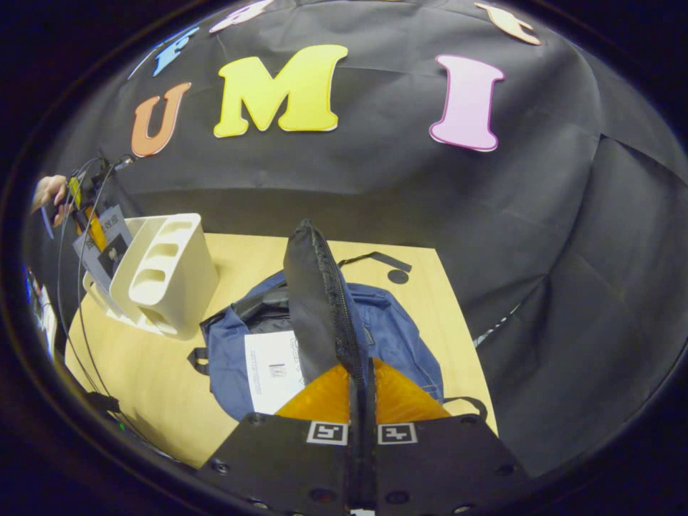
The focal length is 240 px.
Where along the depth axis is the surface at (x=534, y=165), counting from the camera? Tell me briefly.
=> Looks like 0.404 meters.
Along the viewing direction, how far away is the surface at (x=446, y=350)? Tell me briefly.
=> Roughly 0.402 meters from the viewpoint.
What's the depth to the surface at (x=355, y=110)? Tell me briefly.
=> Estimated at 0.438 meters.
Nearer to camera: the surface at (x=242, y=352), or the surface at (x=517, y=309)? Tell me briefly.
=> The surface at (x=242, y=352) is closer to the camera.
The surface at (x=317, y=218) vs the surface at (x=262, y=370): is the first one nearer the camera? Write 1 for yes and 0 for no.
=> 0
